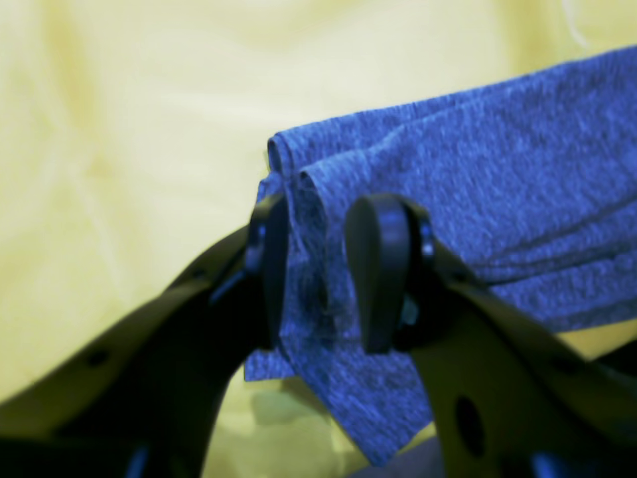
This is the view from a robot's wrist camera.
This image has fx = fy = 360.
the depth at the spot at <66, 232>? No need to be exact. Its depth is about 17 centimetres.
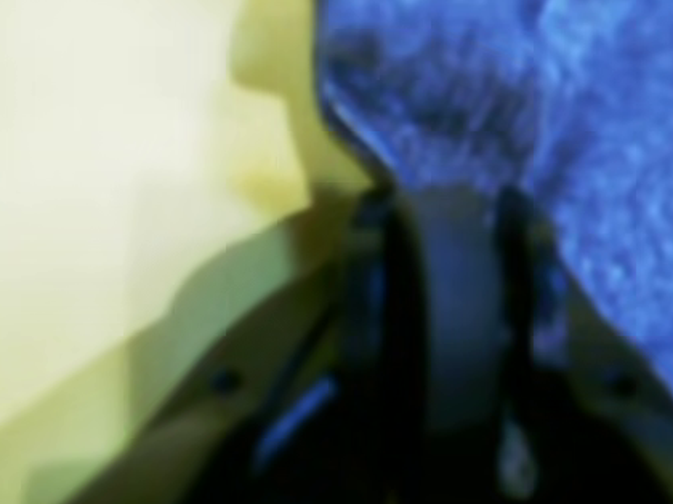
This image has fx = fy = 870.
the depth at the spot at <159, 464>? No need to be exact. Its depth is about 8 centimetres.
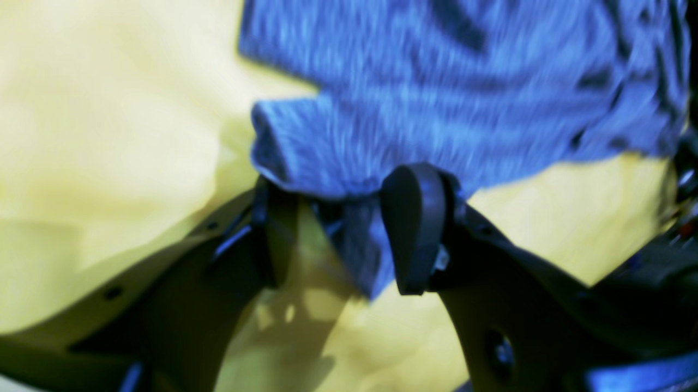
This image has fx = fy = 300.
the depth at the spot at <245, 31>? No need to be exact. Its depth is about 10 centimetres.
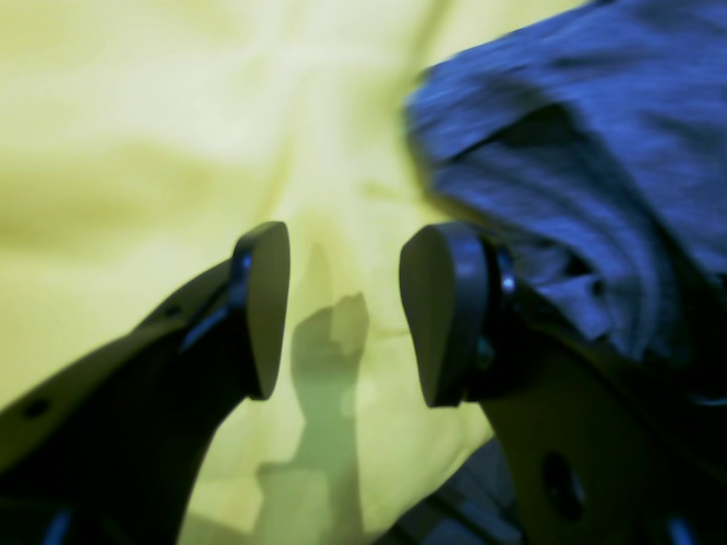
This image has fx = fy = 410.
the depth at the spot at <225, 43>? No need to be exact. Its depth is about 16 centimetres.
